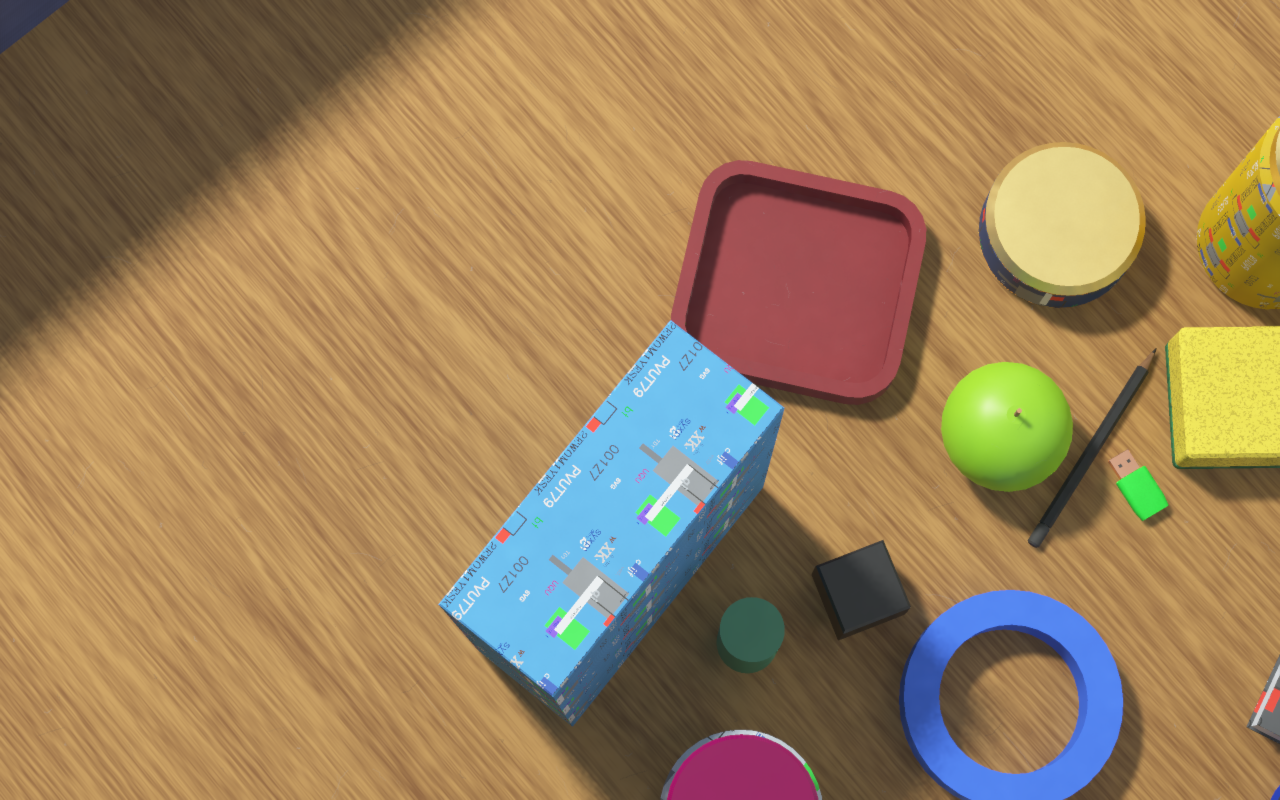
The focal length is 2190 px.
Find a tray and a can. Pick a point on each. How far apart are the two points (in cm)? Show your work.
Tray: pixel (801, 279), depth ≈ 119.0 cm
Can: pixel (1061, 224), depth ≈ 116.2 cm
Gap across the image ≈ 13.9 cm
Depth gap = 119.0 - 116.2 = 2.8 cm
Total distance = √(gap across the image² + depth gap²) = √(13.9² + 2.8²) = 14.2 cm
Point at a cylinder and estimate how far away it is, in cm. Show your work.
Location: (750, 635)
Opposite edges: (719, 627), (781, 643)
Apparent span = √((781 - 719)² + (643 - 627)²) = 64 px
Real span ≈ 3.2 cm
Depth = focal length × real span / apparent span = 2190 × 3.2 / 64 = 109.5 cm
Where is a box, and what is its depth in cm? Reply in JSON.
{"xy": [618, 523], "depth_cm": 95.6}
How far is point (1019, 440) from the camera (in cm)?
111.2
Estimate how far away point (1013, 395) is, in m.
1.117
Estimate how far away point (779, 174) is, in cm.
118.6
